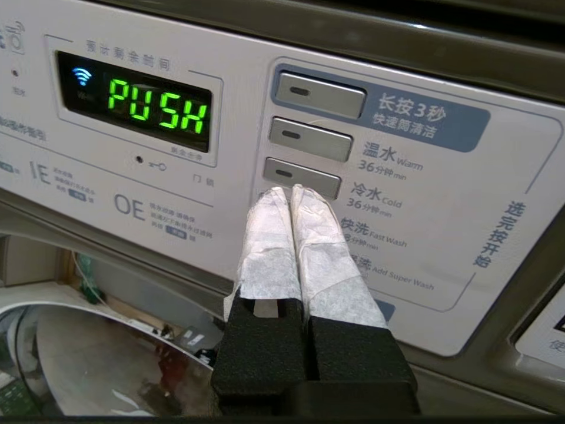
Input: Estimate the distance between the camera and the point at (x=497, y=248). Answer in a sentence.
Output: The point at (x=497, y=248) sits about 13.7 centimeters away.
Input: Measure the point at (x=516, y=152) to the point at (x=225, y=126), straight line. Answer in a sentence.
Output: The distance is about 9.6 centimeters.
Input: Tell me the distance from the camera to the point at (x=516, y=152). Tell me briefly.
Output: 12.0 centimeters from the camera.
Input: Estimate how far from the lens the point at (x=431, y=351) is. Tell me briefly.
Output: Roughly 16.9 centimeters.
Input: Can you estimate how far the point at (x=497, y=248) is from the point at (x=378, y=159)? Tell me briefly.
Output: Just about 5.2 centimeters.
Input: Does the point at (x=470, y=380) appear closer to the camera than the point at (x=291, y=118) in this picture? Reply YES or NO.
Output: NO
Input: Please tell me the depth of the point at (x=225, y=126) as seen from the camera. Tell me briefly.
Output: About 14.2 centimeters.
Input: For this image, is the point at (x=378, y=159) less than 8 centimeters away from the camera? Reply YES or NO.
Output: NO
